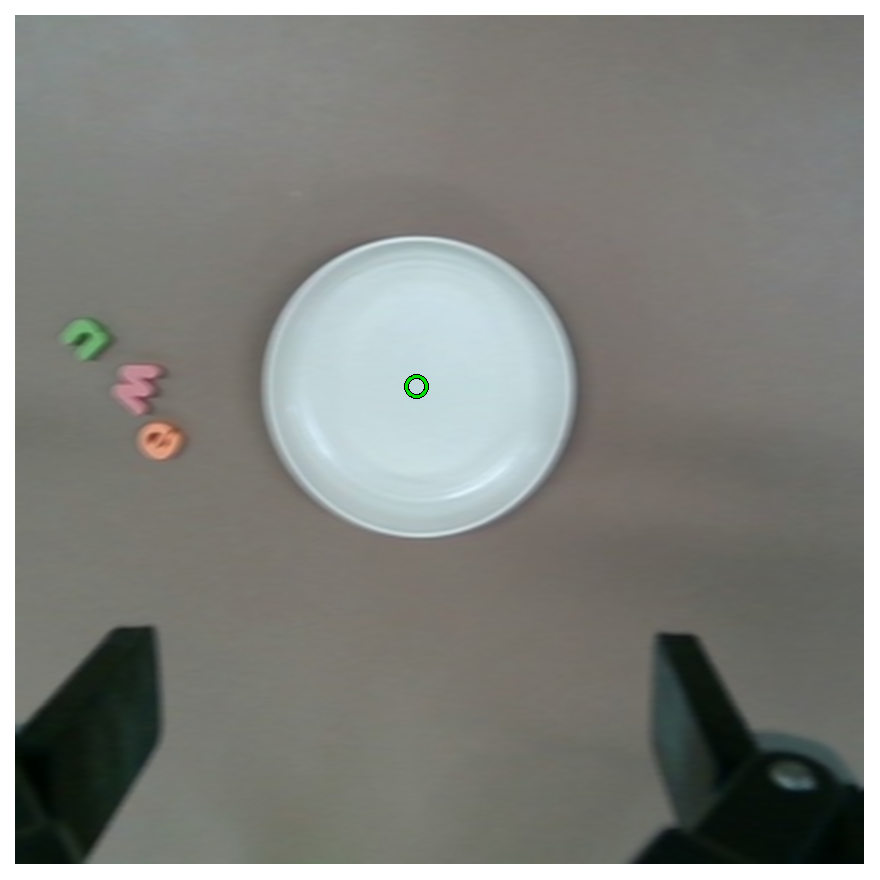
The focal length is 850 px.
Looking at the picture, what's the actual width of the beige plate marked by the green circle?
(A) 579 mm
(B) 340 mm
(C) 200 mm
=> C
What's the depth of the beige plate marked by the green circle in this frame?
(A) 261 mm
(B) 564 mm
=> B
